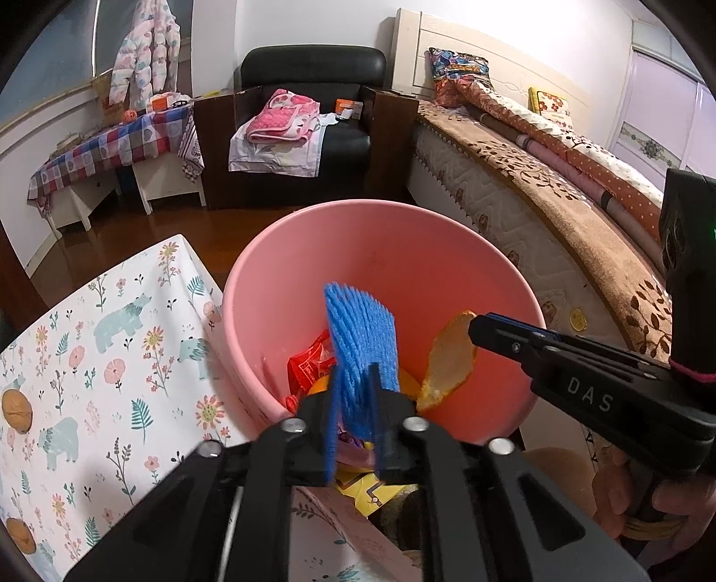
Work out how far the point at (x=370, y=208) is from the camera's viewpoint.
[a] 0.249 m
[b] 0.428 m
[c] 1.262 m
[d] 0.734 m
a
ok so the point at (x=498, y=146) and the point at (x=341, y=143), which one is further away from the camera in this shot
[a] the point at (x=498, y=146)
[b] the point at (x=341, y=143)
b
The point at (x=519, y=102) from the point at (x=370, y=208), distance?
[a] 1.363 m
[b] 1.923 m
b
